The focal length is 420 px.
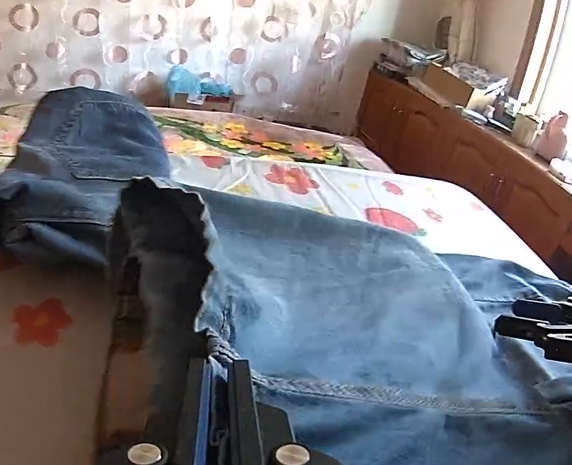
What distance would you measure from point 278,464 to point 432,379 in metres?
0.190

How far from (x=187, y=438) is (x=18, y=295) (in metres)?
0.227

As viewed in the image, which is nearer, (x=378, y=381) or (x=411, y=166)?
(x=378, y=381)

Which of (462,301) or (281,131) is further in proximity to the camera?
(281,131)

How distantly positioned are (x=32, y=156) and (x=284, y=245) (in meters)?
0.222

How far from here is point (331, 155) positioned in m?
1.428

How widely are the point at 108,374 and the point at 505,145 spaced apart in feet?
5.397

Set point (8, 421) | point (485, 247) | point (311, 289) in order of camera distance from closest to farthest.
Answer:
point (8, 421), point (311, 289), point (485, 247)

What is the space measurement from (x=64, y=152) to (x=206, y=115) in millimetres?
1164

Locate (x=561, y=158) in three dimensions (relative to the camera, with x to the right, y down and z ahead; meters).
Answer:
(1.117, -0.320, 1.420)

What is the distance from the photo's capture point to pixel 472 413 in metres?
0.219

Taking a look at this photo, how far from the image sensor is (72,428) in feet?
0.581

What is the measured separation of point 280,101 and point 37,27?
1.241 meters

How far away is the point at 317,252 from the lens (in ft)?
0.970

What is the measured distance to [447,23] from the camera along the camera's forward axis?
2034 mm

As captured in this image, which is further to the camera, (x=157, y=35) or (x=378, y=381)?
(x=157, y=35)

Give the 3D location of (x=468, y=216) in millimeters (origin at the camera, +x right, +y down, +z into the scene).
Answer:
(264, -27, 568)

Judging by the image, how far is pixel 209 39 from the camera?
6.043 feet

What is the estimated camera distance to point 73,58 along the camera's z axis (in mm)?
1630

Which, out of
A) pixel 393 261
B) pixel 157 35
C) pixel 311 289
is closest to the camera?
pixel 311 289

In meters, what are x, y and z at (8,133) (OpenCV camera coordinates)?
(-0.724, -0.287, 0.931)

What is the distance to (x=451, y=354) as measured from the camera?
0.255m

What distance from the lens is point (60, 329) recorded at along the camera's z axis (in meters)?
0.226
